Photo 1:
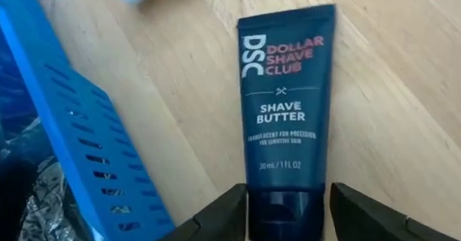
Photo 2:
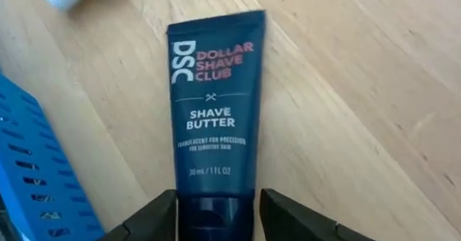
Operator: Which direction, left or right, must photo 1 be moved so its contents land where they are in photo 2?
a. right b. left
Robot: b.
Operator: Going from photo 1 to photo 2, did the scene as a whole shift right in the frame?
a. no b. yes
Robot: a.
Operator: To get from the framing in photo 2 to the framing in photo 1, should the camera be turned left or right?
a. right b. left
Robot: b.
